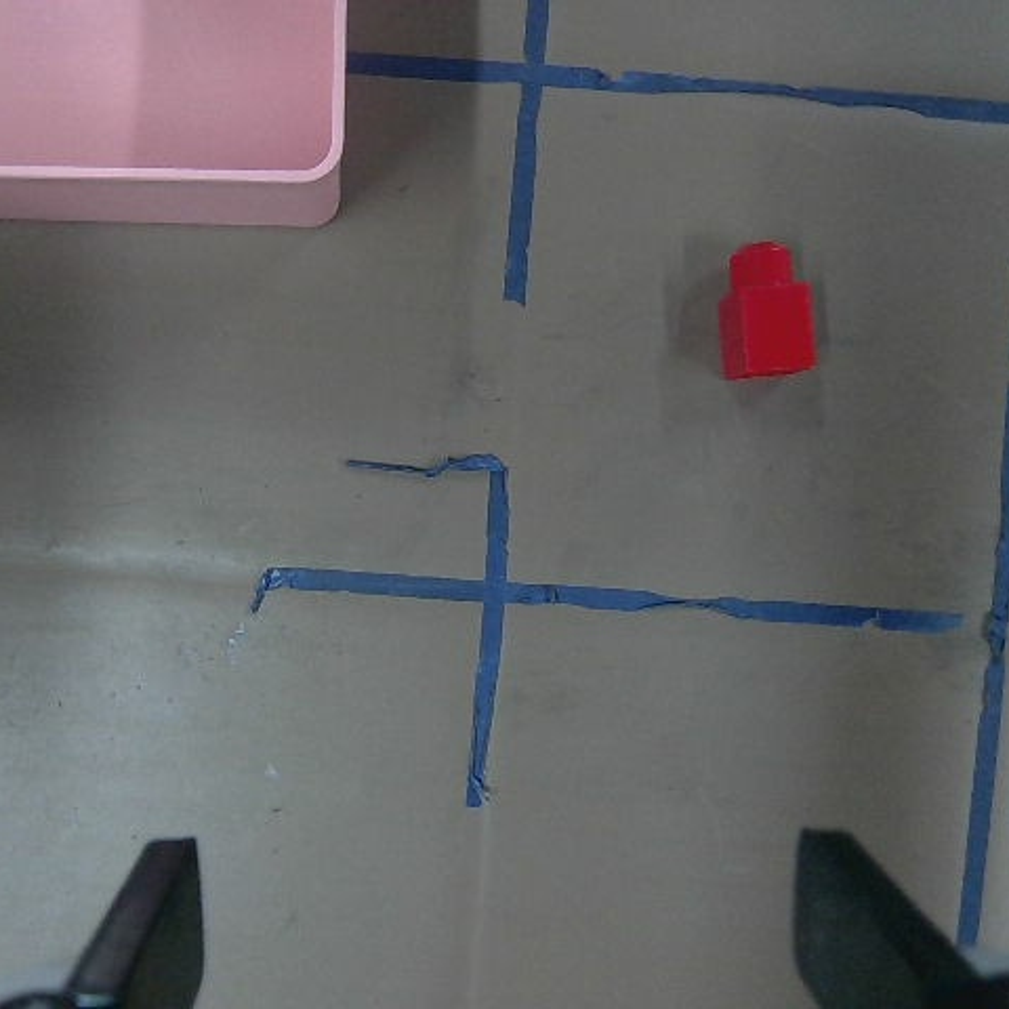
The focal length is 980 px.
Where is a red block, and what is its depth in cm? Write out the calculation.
Location: (768, 305)
Endpoints: (759, 242), (771, 374)
Span in the image = sqrt((771 - 759)**2 + (374 - 242)**2) = 133 px
Real span ~ 5.9 cm
Distance = focal length * real span / span in the image = 980 * 5.9 / 133 = 43.5 cm
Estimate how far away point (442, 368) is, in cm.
45.3
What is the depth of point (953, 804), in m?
0.461
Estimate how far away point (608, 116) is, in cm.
45.0
